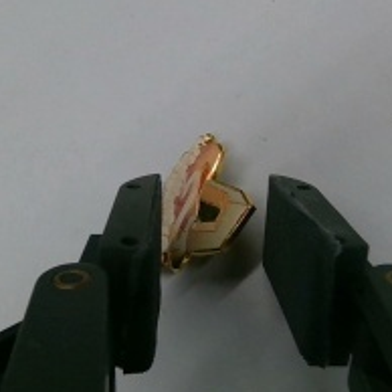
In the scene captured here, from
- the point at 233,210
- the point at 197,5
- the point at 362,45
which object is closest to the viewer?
the point at 233,210

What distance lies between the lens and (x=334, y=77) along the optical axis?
123 millimetres

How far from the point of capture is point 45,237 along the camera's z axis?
0.435 ft

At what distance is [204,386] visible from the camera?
10.6 cm

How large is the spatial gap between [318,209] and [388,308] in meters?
0.024

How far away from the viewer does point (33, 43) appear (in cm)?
16.0

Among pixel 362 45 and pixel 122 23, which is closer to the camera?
pixel 362 45

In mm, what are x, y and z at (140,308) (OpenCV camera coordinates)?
(-10, 19, 75)

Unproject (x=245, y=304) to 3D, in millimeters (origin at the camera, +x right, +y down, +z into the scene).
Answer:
(12, 27, 109)

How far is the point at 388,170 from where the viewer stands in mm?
110

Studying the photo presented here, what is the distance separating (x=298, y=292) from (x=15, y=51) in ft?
0.450

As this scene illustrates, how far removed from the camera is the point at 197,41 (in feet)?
0.458

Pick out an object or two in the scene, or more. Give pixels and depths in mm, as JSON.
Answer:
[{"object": "small gold-and-pink trinket", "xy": [203, 209], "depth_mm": 110}]

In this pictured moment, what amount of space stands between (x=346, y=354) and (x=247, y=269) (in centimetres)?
3.7

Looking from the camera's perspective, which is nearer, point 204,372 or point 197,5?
point 204,372

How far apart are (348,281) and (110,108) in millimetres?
96

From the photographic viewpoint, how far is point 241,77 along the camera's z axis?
0.131 m

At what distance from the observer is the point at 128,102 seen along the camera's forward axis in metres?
0.140
